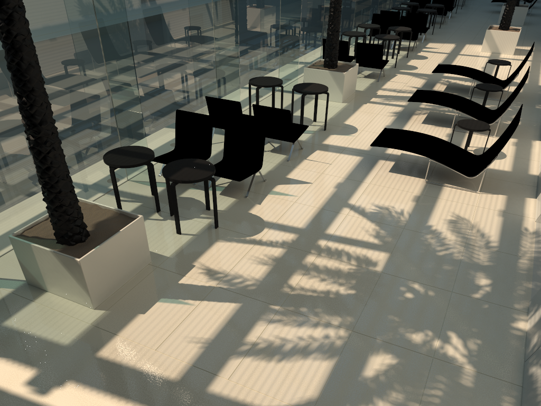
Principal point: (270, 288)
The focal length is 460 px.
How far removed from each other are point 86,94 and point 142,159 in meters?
1.16

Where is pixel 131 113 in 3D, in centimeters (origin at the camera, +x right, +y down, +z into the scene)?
(-198, -250, 659)

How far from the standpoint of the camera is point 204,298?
513cm

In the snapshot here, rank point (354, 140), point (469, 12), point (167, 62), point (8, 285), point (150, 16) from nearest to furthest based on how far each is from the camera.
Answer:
point (8, 285), point (150, 16), point (167, 62), point (354, 140), point (469, 12)

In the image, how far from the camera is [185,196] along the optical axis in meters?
7.00

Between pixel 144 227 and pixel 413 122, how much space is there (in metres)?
6.83

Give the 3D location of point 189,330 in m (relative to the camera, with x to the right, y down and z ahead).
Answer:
(-0.83, 0.42, 4.73)

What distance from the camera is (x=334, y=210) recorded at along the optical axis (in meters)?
6.72

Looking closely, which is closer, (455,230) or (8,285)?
(8,285)

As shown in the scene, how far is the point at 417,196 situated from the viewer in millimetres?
7083

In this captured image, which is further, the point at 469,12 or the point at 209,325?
the point at 469,12

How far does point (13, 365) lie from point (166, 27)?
222 inches

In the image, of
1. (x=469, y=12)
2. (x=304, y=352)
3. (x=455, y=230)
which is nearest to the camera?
(x=304, y=352)

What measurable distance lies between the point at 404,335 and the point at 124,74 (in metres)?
5.02

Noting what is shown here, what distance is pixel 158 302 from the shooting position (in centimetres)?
507

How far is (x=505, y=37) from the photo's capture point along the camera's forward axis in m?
14.6

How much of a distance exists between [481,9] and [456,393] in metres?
25.0

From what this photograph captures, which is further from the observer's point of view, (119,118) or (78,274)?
(119,118)

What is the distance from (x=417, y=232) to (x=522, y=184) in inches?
102

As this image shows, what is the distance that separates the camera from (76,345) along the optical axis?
14.9 ft

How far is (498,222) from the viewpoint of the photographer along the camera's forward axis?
21.4 feet

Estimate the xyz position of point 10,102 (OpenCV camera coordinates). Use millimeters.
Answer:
(-2961, -2119, 5252)

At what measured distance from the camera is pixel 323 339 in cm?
465
